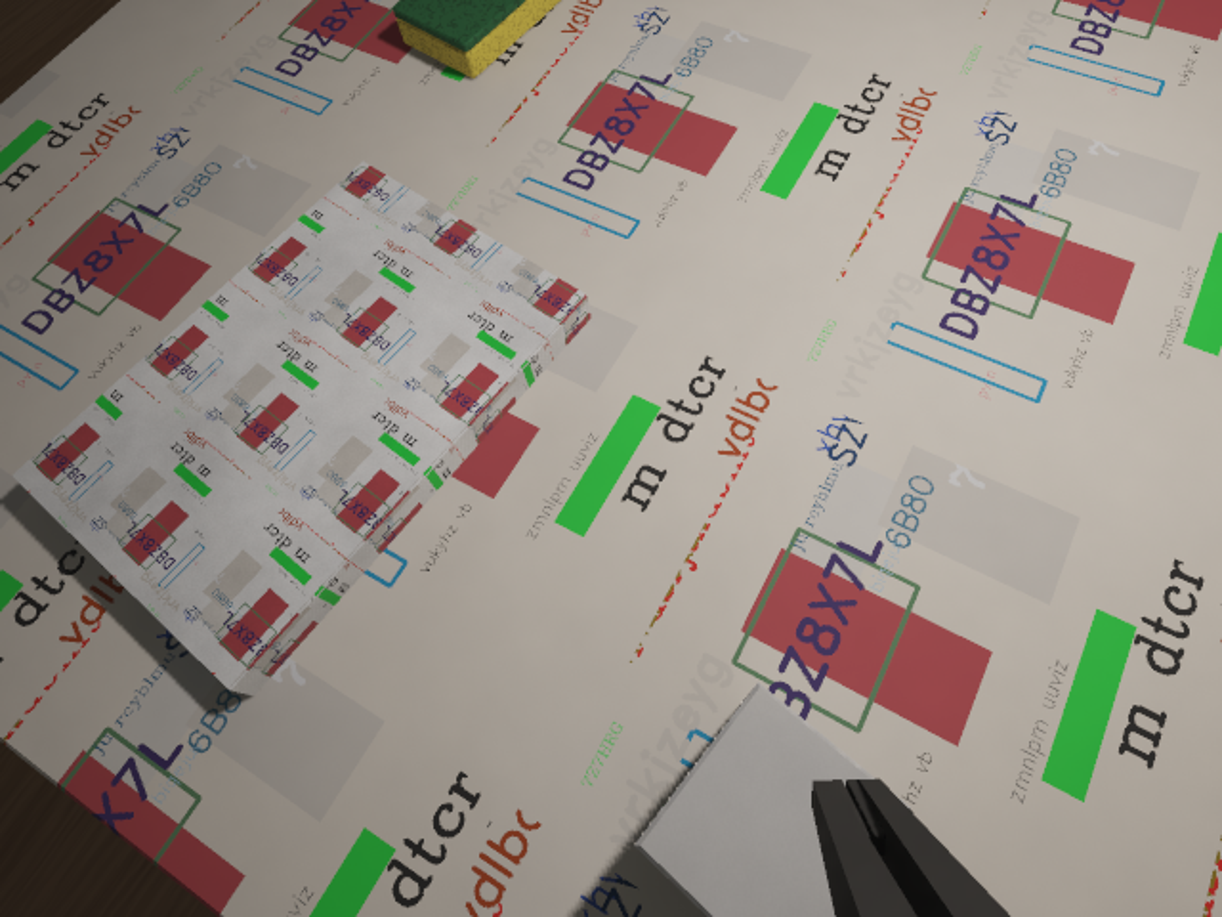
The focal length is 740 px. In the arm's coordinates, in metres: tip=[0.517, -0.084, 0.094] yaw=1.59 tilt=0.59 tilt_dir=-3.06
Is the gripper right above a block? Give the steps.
Block: pixel (751, 816)
Going straight down, the gripper lands at: (787, 788)
Error right in the image ~ -0.012 m
Error up in the image ~ -0.007 m
Image right, in the arm's axes = (cos(yaw), sin(yaw)) = (cos(1.59), sin(1.59)) = (-0.019, 1.000)
Image up, in the arm's axes = (-sin(yaw), cos(yaw)) = (-1.000, -0.019)
Move = error right * image right + error up * image up = -0.012 * (-0.019, 1.000) + (-0.007) * (-1.000, -0.019) = (0.007, -0.012) m
Target = tip + move = (0.517, -0.084) + (0.007, -0.012) = (0.524, -0.096) m
Length of the move = sqrt(0.007**2 + (-0.012)**2) = 0.014 m
Lined up (within 0.02 m)? 0.014 < 0.02, so yes
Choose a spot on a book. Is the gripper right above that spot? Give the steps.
Book: pixel (302, 419)
Going straight down, the gripper lands at: (787, 788)
Error right in the image ~ -0.199 m
Error up in the image ~ 0.164 m
Image right, in the arm's axes = (cos(yaw), sin(yaw)) = (cos(1.59), sin(1.59)) = (-0.019, 1.000)
Image up, in the arm's axes = (-sin(yaw), cos(yaw)) = (-1.000, -0.019)
Move = error right * image right + error up * image up = -0.199 * (-0.019, 1.000) + 0.164 * (-1.000, -0.019) = (-0.160, -0.202) m
Target = tip + move = (0.517, -0.084) + (-0.160, -0.202) = (0.357, -0.286) m
Length of the move = sqrt((-0.160)**2 + (-0.202)**2) = 0.258 m
Lined up (within 0.02 m)? 0.258 >= 0.02, so no
